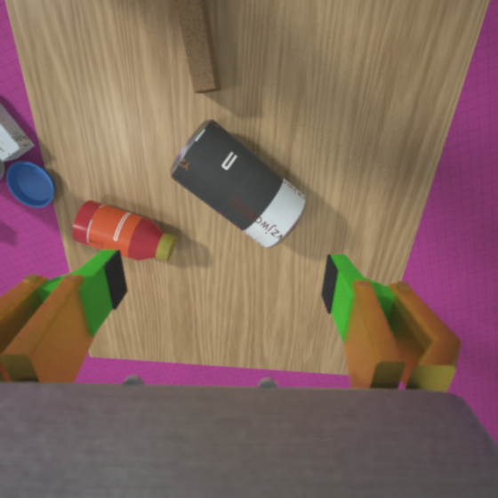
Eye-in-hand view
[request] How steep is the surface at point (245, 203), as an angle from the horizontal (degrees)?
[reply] 0 deg
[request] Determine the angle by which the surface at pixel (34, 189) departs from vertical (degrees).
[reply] 90 deg
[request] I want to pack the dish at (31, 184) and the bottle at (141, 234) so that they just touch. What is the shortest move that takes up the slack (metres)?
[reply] 0.042 m
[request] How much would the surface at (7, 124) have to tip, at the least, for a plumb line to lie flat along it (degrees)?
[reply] 1 deg
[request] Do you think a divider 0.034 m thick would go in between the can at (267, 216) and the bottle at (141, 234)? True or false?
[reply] true
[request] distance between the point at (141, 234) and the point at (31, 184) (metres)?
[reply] 0.144 m
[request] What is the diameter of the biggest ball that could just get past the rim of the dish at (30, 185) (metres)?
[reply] 0.046 m
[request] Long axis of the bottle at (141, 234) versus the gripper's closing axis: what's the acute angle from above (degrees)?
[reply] 18 deg
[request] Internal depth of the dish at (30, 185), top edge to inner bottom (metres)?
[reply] 0.008 m
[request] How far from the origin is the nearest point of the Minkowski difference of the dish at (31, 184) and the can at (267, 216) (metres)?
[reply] 0.141 m
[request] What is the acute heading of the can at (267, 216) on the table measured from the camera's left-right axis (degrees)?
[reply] 39 deg
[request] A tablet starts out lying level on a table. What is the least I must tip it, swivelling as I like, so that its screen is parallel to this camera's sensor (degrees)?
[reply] 26 deg
